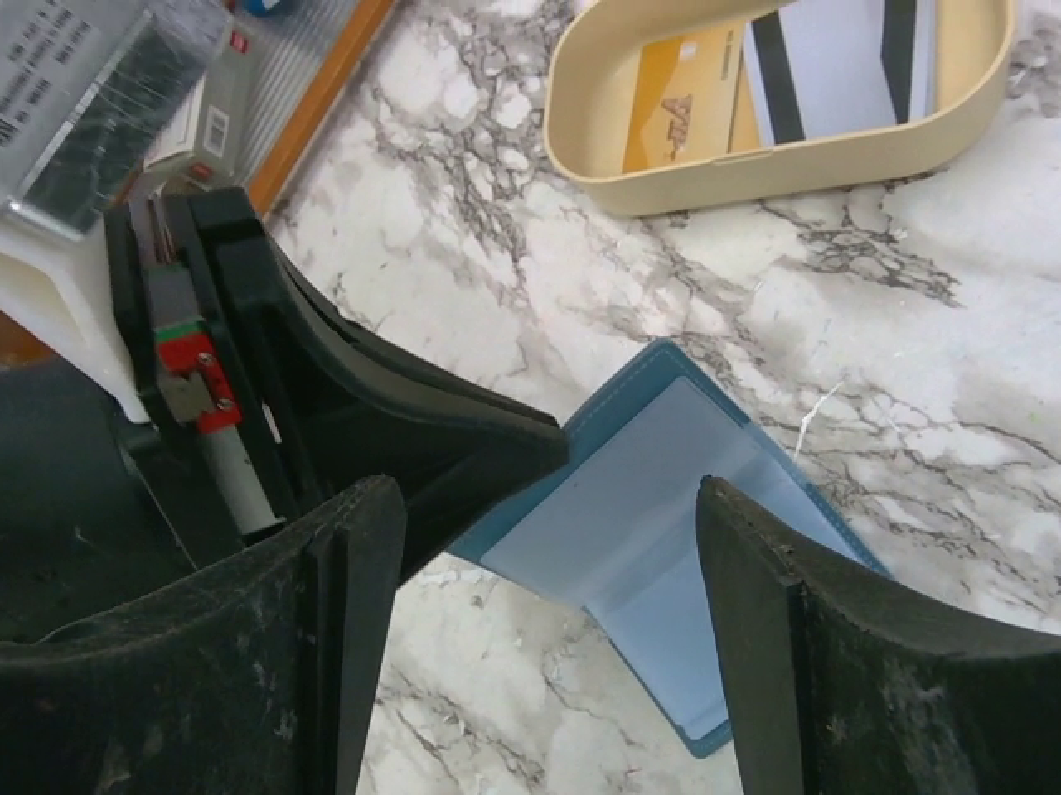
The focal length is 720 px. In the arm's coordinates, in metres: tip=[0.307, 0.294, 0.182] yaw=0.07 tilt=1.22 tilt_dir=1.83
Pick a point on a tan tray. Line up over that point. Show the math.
Tan tray: pixel (793, 166)
Going straight down, the gripper lands at: (751, 557)
Offset right in the image ≈ 0.039 m
Offset up in the image ≈ 0.150 m
Image right, in the arm's axes = (cos(yaw), sin(yaw)) = (cos(0.07), sin(0.07)) = (0.998, 0.070)
Image up, in the arm's axes = (-sin(yaw), cos(yaw)) = (-0.070, 0.998)
Move = offset right * image right + offset up * image up = 0.039 * (0.998, 0.070) + 0.150 * (-0.070, 0.998) = (0.028, 0.152) m
New position = tip + move = (0.307, 0.294) + (0.028, 0.152) = (0.335, 0.446) m
Length of the move = sqrt(0.028^2 + 0.152^2) = 0.155 m
Already lined up (within 0.02 m)? 0.155 >= 0.02, so no
